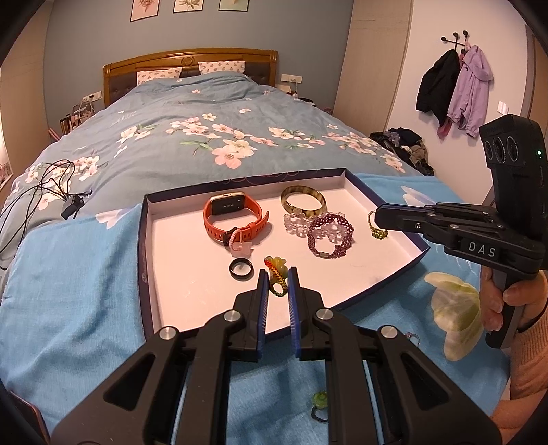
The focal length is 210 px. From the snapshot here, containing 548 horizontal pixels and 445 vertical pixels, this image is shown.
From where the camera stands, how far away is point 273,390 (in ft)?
0.382

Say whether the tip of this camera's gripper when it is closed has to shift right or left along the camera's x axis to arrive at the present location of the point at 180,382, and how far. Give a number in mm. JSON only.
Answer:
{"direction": "left", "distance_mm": 35}

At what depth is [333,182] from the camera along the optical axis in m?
0.325

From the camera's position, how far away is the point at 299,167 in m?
0.508

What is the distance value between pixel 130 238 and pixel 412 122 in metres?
2.031

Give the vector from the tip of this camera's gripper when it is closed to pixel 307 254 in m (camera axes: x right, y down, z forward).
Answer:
(0.033, 0.001, 0.089)

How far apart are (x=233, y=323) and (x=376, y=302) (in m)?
0.166

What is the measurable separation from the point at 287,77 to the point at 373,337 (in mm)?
2501

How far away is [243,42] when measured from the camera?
1540mm

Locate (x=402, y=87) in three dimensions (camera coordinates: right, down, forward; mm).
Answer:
(1152, -1217, 1384)

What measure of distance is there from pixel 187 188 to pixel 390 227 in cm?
22.0

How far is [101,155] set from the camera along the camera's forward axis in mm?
531

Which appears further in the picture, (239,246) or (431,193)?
(431,193)

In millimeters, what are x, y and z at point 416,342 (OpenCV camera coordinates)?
(137, 120, 147)

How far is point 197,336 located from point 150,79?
2.085 m

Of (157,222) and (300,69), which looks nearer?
(157,222)

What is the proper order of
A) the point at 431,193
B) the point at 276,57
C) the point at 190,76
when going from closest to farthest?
the point at 431,193, the point at 190,76, the point at 276,57

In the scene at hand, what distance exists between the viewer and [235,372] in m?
0.123

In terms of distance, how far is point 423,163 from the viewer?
134.0cm

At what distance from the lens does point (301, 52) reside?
1776 mm

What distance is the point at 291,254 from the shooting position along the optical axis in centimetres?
21.7

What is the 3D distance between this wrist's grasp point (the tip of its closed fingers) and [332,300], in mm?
83

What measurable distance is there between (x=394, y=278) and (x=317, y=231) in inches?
4.13

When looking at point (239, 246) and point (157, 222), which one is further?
point (157, 222)

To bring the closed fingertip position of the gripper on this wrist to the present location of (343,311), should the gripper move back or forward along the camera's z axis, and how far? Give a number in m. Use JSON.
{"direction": "forward", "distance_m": 0.043}

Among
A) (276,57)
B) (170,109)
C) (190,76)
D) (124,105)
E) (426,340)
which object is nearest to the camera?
(426,340)

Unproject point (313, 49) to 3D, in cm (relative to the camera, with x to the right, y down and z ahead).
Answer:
(41.2, -193.2, 176.8)
